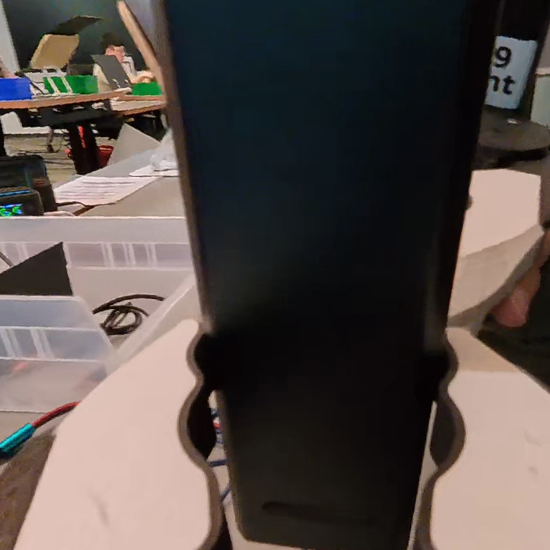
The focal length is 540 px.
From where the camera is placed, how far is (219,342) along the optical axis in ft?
0.369

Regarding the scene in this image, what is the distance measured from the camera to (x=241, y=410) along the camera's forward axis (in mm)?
118

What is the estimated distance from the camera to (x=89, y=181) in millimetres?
1303

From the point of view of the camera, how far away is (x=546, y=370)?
0.310 meters

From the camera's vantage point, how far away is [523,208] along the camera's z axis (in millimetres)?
174

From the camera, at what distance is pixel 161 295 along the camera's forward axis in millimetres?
583

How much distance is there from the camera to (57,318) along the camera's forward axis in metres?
0.376
